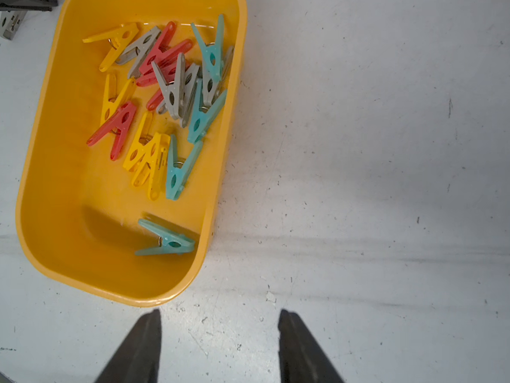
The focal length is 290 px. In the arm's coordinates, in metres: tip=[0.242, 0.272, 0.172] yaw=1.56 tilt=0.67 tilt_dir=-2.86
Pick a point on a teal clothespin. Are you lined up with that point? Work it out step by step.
Teal clothespin: at (177, 243)
Going straight down, the gripper lands at: (264, 262)
Error right in the image ≈ -0.076 m
Error up in the image ≈ 0.012 m
Image right, in the arm's axes = (cos(yaw), sin(yaw)) = (cos(1.56), sin(1.56)) = (0.011, 1.000)
Image up, in the arm's axes = (-sin(yaw), cos(yaw)) = (-1.000, 0.011)
Move = error right · image right + error up · image up = -0.076 · (0.011, 1.000) + 0.012 · (-1.000, 0.011) = (-0.013, -0.076) m
Target = tip + move = (0.242, 0.272) + (-0.013, -0.076) = (0.229, 0.196) m
Length of the move = √((-0.013)² + (-0.076)²) = 0.077 m
Lined up (within 0.02 m)? 0.077 ≥ 0.02, so no
